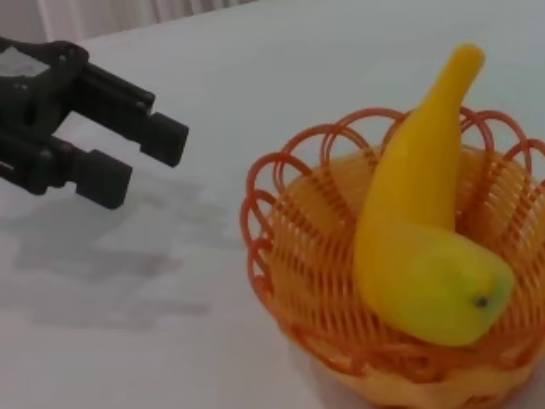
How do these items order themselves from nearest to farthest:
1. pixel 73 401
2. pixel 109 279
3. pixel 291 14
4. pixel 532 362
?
pixel 532 362 → pixel 73 401 → pixel 109 279 → pixel 291 14

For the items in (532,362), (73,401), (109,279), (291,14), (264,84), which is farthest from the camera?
(291,14)

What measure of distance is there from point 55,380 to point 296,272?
9.3 cm

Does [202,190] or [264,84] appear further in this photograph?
[264,84]

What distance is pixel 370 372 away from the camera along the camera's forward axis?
30.7 centimetres

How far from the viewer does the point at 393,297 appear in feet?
1.01

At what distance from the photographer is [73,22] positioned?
4.764ft

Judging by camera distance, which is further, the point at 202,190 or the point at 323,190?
the point at 202,190

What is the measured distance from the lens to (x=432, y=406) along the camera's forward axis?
31.7cm

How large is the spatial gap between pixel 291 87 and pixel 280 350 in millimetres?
260

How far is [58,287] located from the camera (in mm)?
445

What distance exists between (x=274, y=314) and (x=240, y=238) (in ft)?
0.42

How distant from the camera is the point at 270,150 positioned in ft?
1.76

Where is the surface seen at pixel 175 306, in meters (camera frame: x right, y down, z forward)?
(-0.038, 0.040, 0.418)

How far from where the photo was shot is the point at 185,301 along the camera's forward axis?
16.54 inches

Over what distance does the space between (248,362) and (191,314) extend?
0.140 feet

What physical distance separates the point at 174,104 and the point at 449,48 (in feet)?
0.57

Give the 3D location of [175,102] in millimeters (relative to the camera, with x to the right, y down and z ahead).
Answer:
(-57, -60, 613)

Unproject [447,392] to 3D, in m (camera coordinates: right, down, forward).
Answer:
(0.052, 0.056, 0.308)

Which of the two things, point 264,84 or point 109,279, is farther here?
point 264,84

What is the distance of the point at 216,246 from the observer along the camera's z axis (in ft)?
1.49

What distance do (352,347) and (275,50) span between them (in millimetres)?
393

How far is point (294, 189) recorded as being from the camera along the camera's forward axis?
42.1 centimetres
